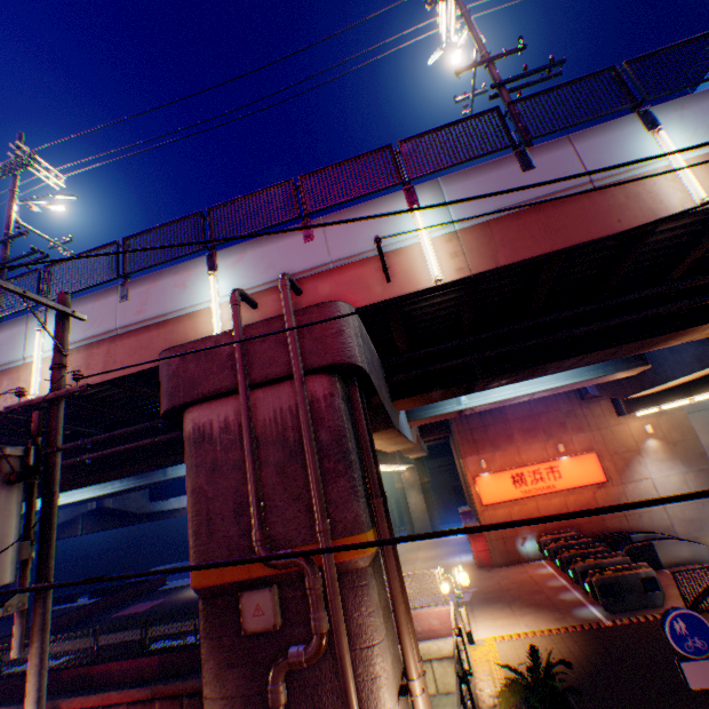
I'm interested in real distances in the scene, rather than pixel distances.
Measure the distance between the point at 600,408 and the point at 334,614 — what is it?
21.3 m

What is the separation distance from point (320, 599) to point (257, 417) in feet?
10.2

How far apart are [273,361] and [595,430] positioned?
20.9m

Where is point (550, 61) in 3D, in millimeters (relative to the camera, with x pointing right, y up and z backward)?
(4920, 7368, -9140)

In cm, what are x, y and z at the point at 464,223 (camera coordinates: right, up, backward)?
(237, 281, -784)

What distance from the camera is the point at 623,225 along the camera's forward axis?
23.2 feet

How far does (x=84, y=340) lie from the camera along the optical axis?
9261mm

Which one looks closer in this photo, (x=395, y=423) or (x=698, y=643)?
(x=698, y=643)

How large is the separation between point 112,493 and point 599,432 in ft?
86.0

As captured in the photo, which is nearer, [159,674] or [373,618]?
[373,618]

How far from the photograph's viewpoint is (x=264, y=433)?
670 cm

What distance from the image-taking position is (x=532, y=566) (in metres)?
18.6

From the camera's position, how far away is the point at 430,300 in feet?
29.1

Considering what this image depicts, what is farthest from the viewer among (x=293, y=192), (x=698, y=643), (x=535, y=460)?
(x=535, y=460)

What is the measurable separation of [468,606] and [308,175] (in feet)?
56.6

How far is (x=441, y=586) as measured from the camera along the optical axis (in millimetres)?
12798

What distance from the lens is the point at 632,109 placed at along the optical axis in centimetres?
774

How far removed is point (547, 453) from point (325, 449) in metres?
19.0

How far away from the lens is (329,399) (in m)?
6.68

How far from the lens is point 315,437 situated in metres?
6.48

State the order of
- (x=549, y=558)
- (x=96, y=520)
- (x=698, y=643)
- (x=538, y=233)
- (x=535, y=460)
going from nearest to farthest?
(x=698, y=643), (x=538, y=233), (x=549, y=558), (x=535, y=460), (x=96, y=520)

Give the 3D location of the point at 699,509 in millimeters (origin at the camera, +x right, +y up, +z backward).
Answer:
(17600, -7904, -18748)

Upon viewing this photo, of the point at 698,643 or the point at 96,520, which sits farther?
the point at 96,520
